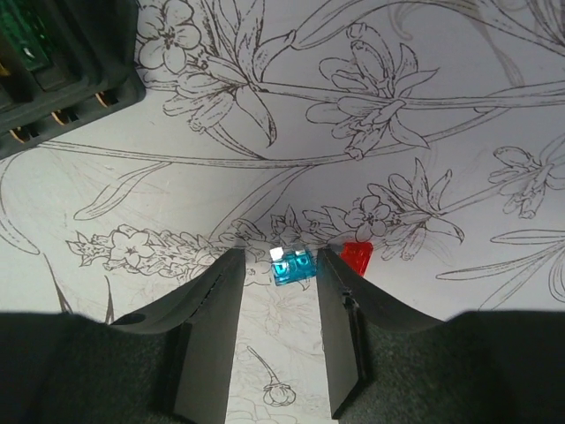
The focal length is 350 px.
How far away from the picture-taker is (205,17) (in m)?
0.11

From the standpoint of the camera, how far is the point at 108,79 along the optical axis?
0.319ft

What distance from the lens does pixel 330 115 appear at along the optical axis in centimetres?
12.6

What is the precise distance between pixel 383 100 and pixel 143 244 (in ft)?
0.37

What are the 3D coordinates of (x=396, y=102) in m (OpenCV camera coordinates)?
(0.040, -0.041, 0.125)

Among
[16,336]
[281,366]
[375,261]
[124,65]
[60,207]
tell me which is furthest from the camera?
[281,366]

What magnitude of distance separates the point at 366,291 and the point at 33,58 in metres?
0.10

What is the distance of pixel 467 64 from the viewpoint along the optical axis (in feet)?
0.40

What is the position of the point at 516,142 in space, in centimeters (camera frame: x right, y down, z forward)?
(9.1, -2.8, 13.6)

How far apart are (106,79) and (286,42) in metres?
0.06

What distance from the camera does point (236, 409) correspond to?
0.20m

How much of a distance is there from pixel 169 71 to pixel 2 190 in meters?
0.08

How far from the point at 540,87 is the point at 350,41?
0.243ft

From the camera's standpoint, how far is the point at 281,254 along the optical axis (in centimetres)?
15.2

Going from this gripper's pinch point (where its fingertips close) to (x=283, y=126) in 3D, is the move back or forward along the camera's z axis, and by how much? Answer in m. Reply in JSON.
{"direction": "back", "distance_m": 0.022}

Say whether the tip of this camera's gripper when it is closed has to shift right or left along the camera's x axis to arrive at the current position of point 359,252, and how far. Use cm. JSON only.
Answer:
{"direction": "right", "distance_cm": 3.8}

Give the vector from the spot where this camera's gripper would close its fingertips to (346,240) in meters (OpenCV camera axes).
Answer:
(0.032, -0.006, 0.003)

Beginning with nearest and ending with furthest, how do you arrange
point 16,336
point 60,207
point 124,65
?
point 16,336 < point 124,65 < point 60,207

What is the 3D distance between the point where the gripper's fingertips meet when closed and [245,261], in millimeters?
13

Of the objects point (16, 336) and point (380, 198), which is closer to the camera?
point (16, 336)

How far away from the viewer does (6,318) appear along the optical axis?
34 mm

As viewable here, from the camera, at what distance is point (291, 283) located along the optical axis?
162 mm

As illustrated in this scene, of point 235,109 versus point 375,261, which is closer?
point 235,109

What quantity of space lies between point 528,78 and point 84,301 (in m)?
0.20

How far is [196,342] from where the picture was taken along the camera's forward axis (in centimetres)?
6.8

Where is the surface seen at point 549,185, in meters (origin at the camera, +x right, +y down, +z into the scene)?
(0.113, -0.012, 0.146)
